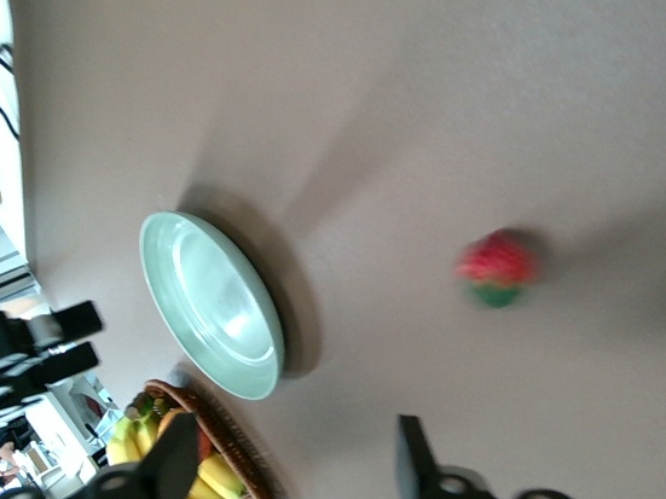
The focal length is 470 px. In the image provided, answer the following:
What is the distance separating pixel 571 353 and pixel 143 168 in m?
0.399

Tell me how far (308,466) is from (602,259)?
397mm

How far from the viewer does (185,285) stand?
0.493 meters

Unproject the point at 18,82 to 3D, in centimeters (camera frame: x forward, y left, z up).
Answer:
(57.9, 38.9, 20.6)

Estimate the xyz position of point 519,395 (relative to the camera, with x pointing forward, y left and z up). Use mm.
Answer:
(266, -107, -84)

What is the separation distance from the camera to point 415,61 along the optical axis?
225 millimetres

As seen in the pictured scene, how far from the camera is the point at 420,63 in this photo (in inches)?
8.84

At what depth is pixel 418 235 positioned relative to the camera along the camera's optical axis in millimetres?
267

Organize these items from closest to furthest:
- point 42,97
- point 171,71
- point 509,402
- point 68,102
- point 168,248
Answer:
point 509,402, point 171,71, point 168,248, point 68,102, point 42,97

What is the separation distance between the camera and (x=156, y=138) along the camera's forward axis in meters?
0.415

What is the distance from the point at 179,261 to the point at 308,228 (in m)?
0.205

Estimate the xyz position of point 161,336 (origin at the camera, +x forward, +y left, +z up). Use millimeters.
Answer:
(622, 231, -117)

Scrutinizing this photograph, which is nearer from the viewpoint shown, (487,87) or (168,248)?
(487,87)

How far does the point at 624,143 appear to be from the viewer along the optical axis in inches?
7.16

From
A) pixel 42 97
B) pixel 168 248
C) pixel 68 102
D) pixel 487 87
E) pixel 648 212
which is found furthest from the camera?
pixel 42 97

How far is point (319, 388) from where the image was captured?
0.410 m

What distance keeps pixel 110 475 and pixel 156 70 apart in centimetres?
33.4

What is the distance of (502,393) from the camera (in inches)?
10.77

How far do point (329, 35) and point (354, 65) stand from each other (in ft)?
0.071

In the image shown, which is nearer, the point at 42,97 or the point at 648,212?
the point at 648,212

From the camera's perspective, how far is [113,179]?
0.513 meters

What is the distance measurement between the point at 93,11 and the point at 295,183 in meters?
0.248

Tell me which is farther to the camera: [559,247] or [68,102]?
[68,102]
